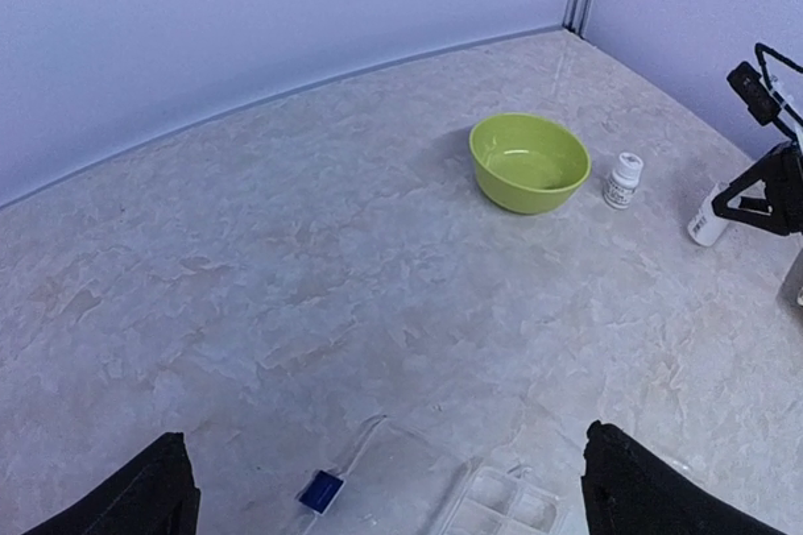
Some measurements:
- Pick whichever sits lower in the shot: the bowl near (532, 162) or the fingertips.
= the fingertips
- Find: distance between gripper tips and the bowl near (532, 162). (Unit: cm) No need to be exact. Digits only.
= 40
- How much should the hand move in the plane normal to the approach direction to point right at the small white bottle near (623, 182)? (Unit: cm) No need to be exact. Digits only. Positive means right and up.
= [23, -5]
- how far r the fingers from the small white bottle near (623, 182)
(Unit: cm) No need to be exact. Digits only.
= 39
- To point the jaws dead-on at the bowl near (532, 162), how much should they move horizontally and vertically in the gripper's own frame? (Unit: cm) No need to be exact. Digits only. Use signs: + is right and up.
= [15, -5]
